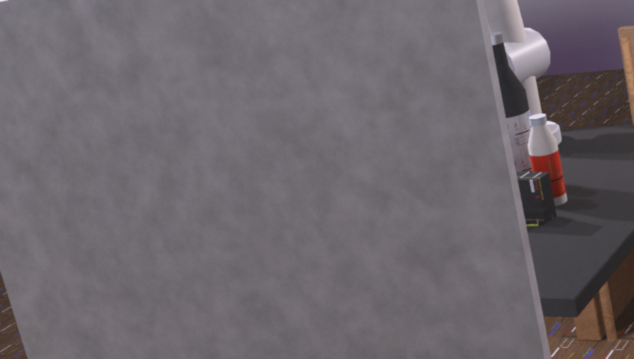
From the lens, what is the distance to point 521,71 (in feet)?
8.333

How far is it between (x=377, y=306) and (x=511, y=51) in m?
0.866

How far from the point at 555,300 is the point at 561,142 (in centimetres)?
81.8

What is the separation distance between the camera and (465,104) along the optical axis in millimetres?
1655

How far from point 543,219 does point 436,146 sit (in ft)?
1.772

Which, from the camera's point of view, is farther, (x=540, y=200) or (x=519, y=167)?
(x=519, y=167)

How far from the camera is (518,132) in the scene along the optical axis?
2.326 m

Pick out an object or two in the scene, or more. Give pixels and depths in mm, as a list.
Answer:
- bottle (546, 155): 2229 mm

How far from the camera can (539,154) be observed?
223.1 centimetres

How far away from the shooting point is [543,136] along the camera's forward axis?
222.6cm

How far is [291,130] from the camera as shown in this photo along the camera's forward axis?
5.969ft

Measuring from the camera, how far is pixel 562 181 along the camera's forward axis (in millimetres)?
2254

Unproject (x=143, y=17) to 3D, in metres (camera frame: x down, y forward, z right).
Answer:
(-0.242, 1.890, -0.259)

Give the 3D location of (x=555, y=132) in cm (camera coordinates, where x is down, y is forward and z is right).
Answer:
(-9.7, 259.5, 48.9)

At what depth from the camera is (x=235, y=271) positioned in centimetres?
197.2

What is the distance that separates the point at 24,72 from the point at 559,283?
3.019 feet

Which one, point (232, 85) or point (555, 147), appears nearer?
point (232, 85)

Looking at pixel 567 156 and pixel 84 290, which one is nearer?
pixel 84 290
